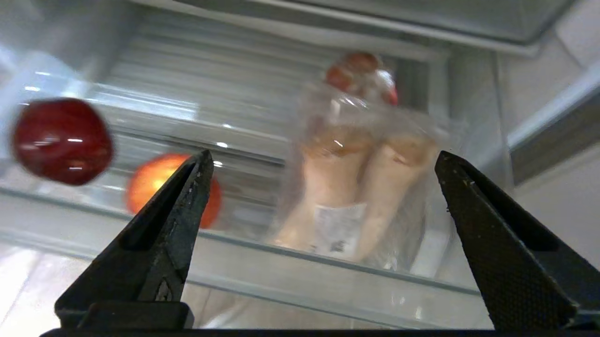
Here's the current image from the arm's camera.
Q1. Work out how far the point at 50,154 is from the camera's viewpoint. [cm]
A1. 23.5 cm

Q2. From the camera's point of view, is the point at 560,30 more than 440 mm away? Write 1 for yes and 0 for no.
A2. 0

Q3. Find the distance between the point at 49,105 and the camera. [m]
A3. 0.244 m

